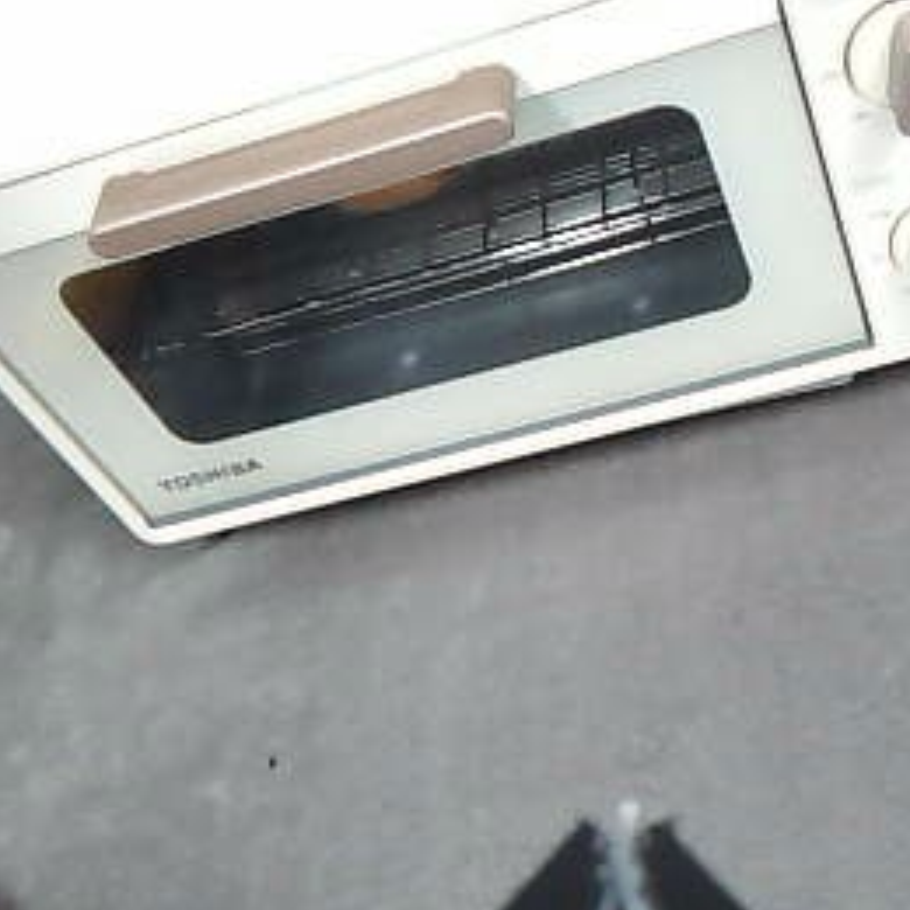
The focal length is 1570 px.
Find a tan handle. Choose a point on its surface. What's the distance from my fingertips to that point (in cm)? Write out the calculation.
Where the fingertips would meet: at (632, 856), depth ≈ 13.4 cm
Tan handle: at (383, 145), depth ≈ 45.0 cm
Forward = object depth - fingertip depth = 45.0 - 13.4 = 31.6 cm
Right of the fingertips ≈ -7.1 cm
Down from the fingertips ≈ -14.2 cm
Straight-line distance = sqrt(forward^2 + right^2 + down^2) = sqrt(31.6^2 + (-7.1)^2 + (-14.2)^2) = 35.4 cm
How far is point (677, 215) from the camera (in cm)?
51.3
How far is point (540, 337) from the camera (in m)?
0.55
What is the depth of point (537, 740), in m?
0.54
